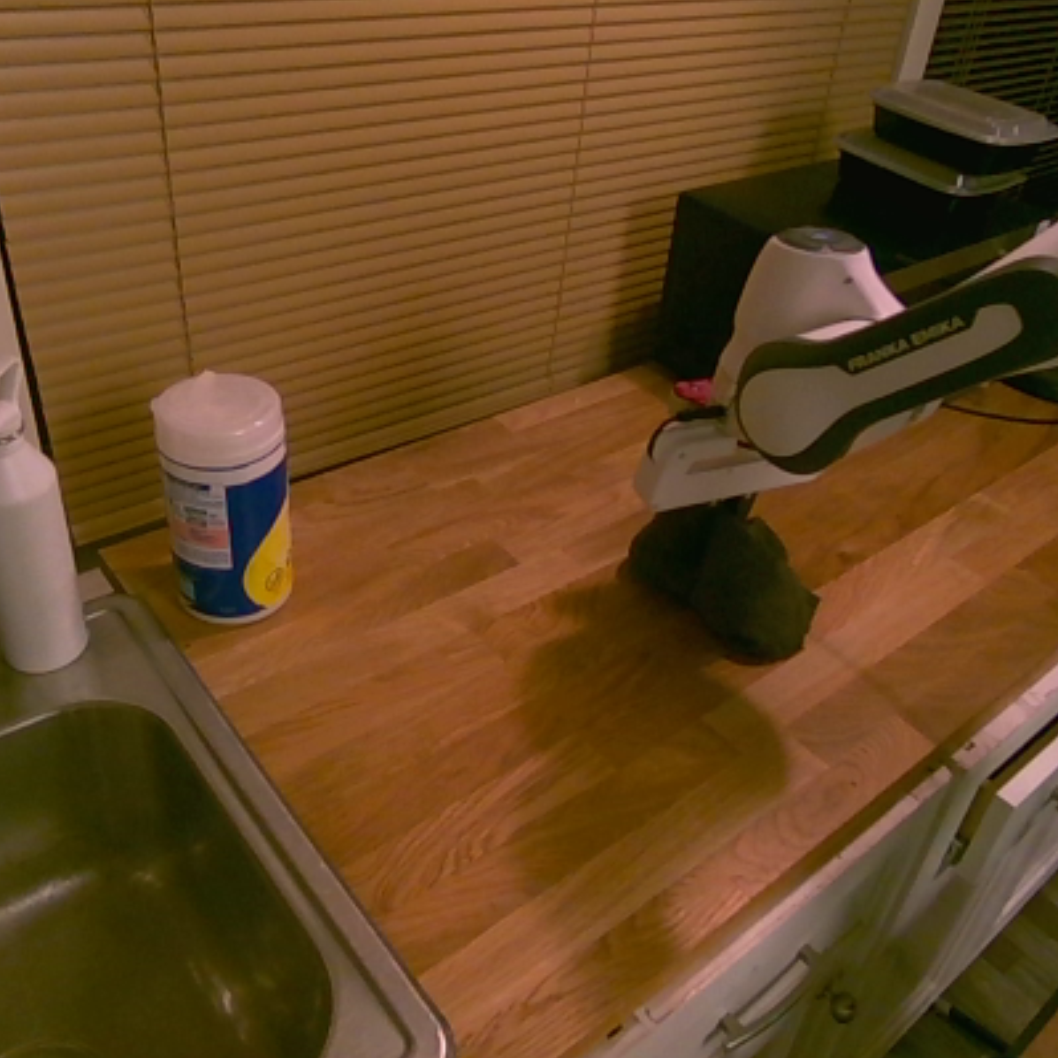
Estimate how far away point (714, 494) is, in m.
0.94
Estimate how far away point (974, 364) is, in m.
0.64
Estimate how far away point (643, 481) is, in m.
0.92
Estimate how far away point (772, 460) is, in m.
0.76
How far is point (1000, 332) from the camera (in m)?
0.63
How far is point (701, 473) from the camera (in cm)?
91.4
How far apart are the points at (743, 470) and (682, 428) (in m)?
0.09
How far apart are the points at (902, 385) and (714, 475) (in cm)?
26.5
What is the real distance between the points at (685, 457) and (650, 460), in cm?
3.1
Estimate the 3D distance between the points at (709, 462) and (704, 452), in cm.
2.1
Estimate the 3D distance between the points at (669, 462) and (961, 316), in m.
0.30
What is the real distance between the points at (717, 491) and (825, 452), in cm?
21.5
